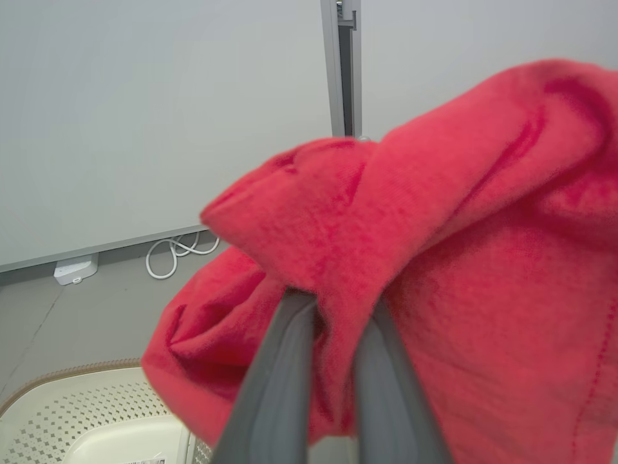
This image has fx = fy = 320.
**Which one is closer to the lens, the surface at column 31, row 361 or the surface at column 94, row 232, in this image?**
It's the surface at column 31, row 361.

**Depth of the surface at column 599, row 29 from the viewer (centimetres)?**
Close to 64.5 cm.

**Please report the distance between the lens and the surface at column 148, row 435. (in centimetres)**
It's 52.2 cm away.

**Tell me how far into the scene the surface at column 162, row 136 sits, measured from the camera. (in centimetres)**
Looks like 68.5 cm.

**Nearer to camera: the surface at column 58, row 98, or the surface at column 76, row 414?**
The surface at column 76, row 414, by the look of it.

